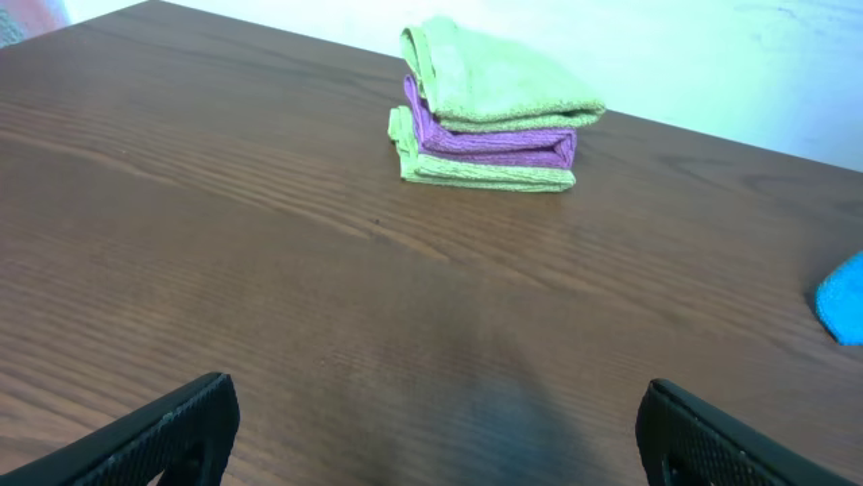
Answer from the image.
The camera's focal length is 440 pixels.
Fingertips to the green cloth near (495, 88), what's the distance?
Estimated at 30.5 centimeters.
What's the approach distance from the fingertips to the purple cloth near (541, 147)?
Approximately 30.3 centimeters.
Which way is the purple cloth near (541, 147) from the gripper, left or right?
Looks like right.
